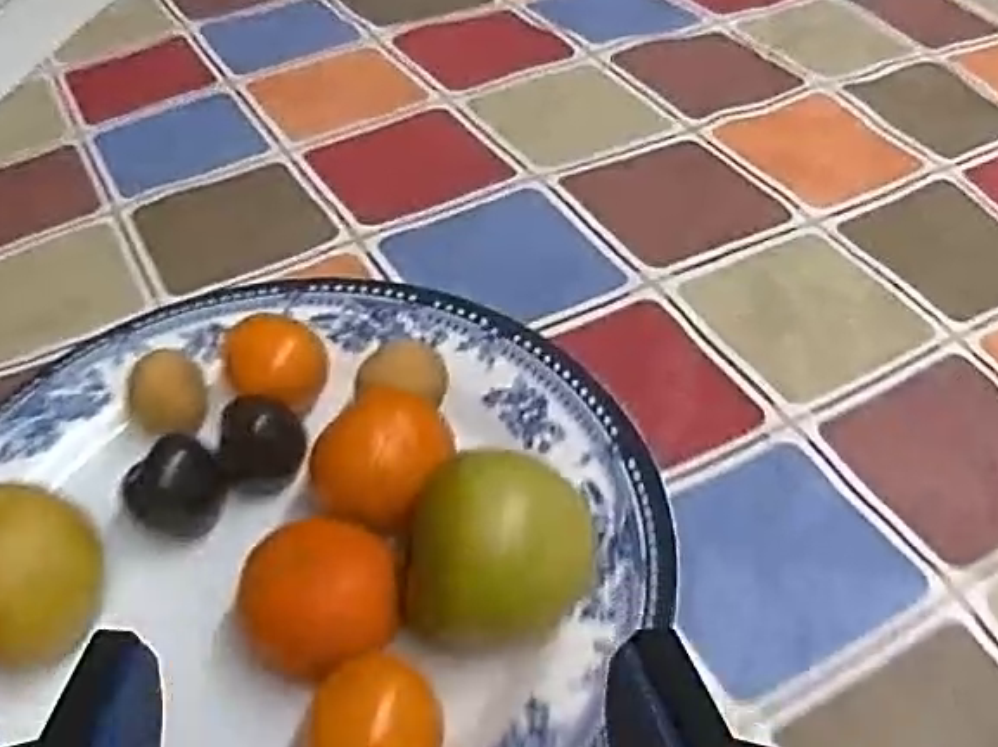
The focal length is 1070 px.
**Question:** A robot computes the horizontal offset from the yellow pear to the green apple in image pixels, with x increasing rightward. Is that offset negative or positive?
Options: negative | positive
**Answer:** positive

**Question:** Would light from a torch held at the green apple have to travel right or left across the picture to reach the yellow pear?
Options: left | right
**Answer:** left

